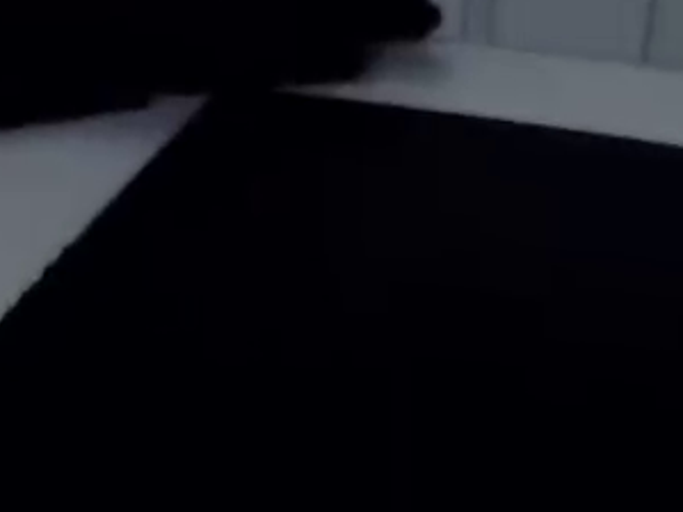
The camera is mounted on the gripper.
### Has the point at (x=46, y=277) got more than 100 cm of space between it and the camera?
Nope.

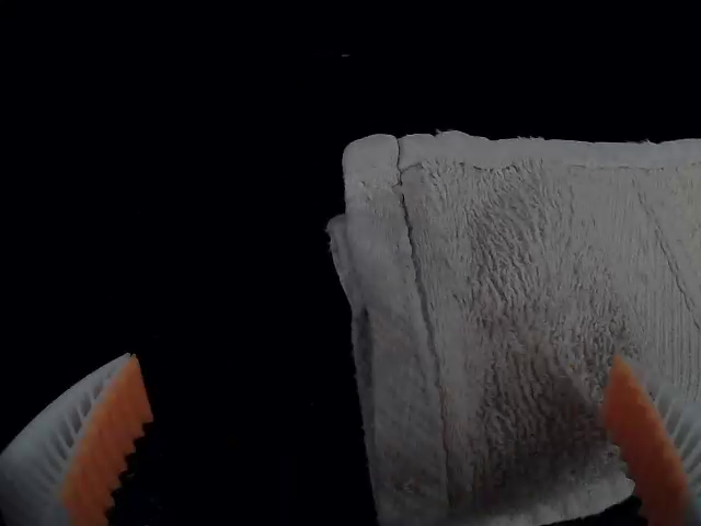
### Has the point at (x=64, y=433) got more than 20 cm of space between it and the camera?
Nope.

